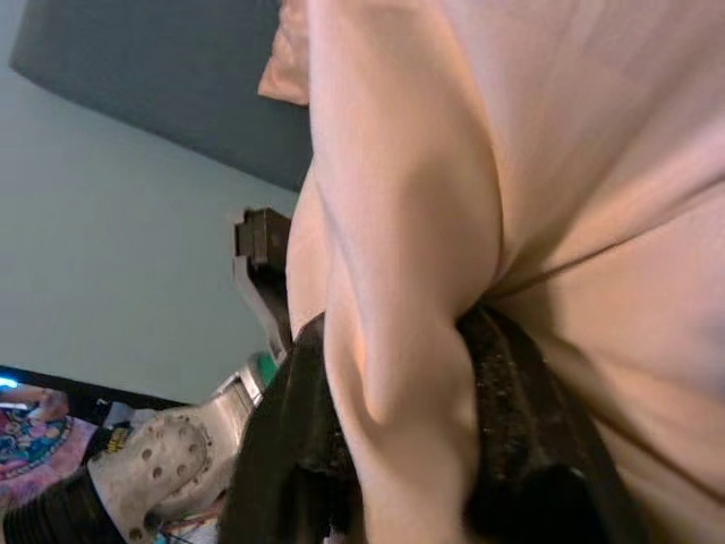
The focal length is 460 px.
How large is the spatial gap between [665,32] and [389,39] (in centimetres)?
3.8

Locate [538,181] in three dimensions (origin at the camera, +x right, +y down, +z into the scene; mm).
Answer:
(29, -14, 75)

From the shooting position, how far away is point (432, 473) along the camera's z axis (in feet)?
0.205

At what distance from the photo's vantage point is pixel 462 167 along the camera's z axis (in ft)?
0.227

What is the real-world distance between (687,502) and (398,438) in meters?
0.047

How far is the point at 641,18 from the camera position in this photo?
0.199 ft

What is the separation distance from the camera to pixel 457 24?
0.230 ft

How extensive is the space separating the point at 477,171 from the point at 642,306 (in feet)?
0.119

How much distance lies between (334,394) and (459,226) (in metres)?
0.031

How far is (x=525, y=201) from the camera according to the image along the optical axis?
76 mm

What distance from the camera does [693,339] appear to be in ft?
0.234

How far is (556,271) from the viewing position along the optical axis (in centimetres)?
8.2

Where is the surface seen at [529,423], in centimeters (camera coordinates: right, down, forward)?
(2.3, 2.1, 6.4)

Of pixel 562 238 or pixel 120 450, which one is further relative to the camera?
pixel 120 450

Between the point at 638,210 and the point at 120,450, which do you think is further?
the point at 120,450

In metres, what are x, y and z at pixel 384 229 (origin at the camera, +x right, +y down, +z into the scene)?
(0.003, -0.005, 0.064)

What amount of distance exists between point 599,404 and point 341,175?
5.8 cm

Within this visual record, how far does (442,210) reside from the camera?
0.221ft

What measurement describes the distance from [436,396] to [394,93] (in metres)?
0.044

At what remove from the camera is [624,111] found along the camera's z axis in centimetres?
6.8
